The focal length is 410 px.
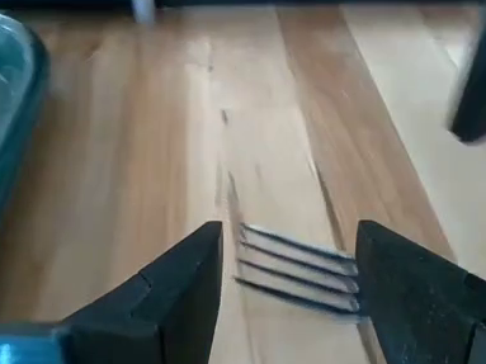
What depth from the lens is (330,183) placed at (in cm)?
17.6

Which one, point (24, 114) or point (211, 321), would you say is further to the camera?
point (24, 114)

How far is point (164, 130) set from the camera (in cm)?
19.5

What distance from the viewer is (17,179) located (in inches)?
6.81

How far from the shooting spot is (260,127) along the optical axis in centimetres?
19.7

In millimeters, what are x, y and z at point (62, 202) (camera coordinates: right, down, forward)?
(-72, 8, 167)

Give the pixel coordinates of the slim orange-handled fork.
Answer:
[292, 270]

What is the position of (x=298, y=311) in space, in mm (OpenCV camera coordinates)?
(19, 44, 139)

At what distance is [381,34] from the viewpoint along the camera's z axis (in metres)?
0.257

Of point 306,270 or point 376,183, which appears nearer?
point 306,270

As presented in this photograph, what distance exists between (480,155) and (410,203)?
0.167 ft

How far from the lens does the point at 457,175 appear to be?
0.180 m

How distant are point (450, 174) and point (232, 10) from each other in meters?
0.174

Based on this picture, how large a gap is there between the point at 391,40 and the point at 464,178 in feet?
0.372

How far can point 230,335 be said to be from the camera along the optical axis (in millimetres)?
134

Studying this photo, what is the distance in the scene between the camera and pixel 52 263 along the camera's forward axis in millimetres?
149

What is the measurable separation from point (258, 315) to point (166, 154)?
84 mm

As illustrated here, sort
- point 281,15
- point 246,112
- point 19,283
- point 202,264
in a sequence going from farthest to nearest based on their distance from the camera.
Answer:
1. point 281,15
2. point 246,112
3. point 19,283
4. point 202,264
